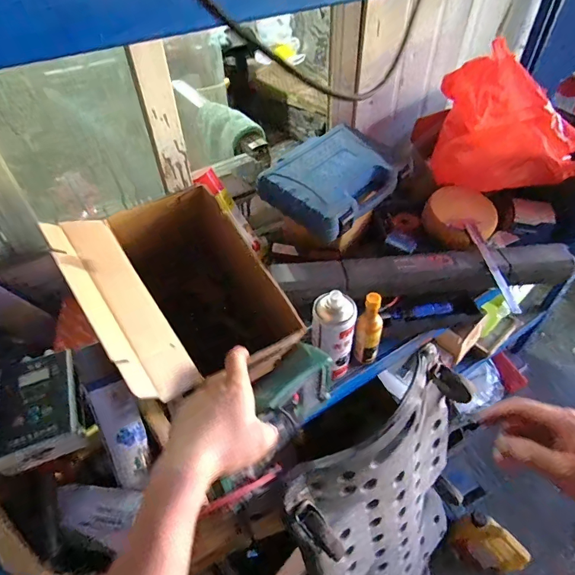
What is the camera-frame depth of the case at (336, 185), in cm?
78.3
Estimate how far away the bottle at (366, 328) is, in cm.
66.4
